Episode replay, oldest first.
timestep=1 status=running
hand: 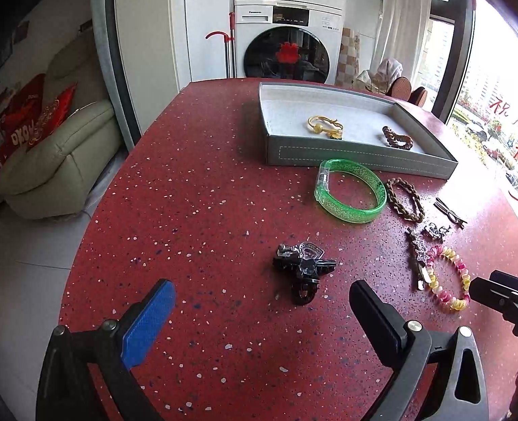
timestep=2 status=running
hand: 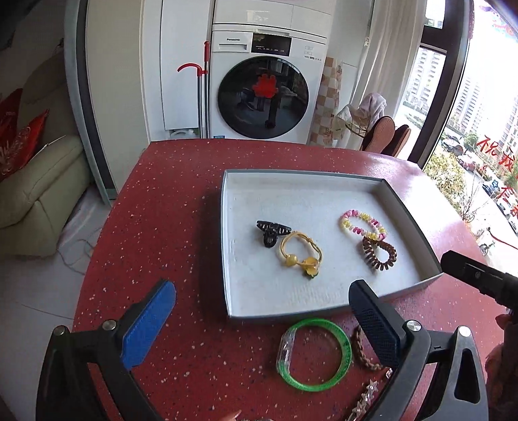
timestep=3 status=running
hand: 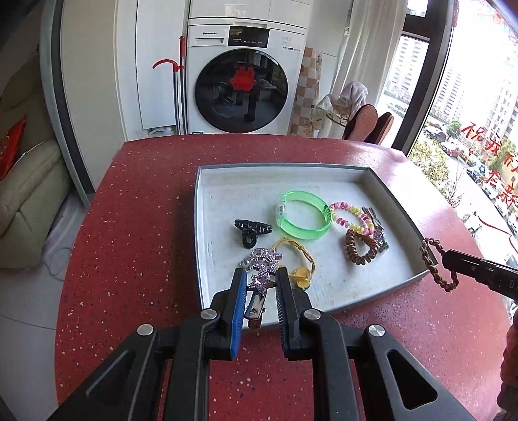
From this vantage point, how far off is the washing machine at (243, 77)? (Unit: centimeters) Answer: 90.3
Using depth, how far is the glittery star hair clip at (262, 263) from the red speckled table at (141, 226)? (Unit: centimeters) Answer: 18.4
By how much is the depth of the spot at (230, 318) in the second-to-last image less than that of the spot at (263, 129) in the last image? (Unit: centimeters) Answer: 100.9
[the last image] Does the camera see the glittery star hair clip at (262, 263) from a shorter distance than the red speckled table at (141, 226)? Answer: Yes.
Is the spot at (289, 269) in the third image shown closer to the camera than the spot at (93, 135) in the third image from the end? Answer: Yes.
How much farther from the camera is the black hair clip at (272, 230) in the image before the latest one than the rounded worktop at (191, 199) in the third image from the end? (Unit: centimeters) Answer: 5.8
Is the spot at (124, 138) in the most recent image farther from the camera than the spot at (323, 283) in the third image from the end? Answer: Yes.
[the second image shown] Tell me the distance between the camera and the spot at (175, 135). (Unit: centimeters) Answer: 110.3
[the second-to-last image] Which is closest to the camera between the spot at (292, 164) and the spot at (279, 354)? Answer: spot at (279, 354)
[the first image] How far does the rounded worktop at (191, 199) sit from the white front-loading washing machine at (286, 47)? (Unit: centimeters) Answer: 114.1
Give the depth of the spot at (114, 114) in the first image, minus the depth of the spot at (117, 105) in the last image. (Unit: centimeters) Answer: 22.0
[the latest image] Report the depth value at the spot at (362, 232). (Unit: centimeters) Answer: 23.5
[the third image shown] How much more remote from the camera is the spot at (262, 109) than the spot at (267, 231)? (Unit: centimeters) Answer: 82.8
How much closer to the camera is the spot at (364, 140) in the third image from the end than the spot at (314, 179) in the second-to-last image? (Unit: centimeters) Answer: 7.0
